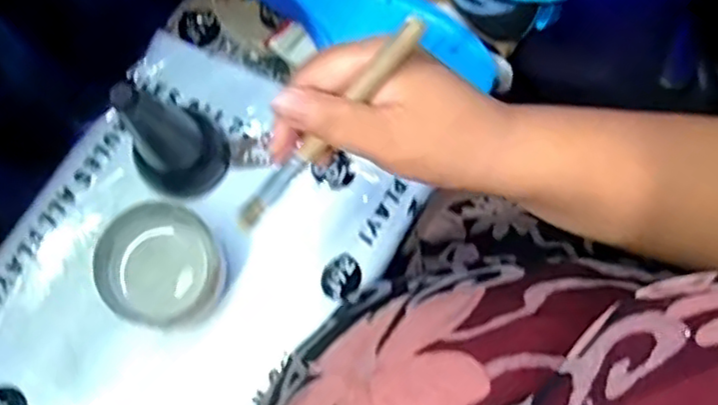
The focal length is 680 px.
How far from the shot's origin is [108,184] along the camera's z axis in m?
0.505

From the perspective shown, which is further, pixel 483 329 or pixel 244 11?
pixel 244 11

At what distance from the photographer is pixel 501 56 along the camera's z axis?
1.854 feet

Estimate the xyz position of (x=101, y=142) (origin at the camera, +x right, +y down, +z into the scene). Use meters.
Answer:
(-0.199, -0.046, 0.516)

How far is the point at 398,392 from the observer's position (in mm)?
328

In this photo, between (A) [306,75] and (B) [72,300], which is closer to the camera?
(A) [306,75]

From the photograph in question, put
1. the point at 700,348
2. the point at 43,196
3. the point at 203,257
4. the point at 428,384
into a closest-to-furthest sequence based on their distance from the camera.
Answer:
the point at 700,348 → the point at 428,384 → the point at 203,257 → the point at 43,196

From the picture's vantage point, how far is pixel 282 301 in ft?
1.625

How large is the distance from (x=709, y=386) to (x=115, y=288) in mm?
354

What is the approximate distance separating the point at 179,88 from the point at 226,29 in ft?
0.206

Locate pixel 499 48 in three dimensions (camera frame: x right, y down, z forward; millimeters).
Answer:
(117, -129, 571)

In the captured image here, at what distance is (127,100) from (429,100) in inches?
6.69

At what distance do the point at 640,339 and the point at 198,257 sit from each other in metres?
0.294

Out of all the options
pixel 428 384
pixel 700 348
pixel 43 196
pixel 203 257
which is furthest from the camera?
pixel 43 196

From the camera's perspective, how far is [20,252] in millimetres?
490

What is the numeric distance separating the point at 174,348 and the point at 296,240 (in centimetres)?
11.7

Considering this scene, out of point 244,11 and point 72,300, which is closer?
point 72,300

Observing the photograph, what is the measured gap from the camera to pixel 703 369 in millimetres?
224

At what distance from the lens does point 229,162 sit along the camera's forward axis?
1.689 ft

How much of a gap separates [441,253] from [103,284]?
0.269 meters

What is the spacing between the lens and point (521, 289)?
365 mm

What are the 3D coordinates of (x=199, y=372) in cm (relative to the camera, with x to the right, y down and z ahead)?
(-11.4, 12.1, 48.1)

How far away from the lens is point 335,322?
0.471m
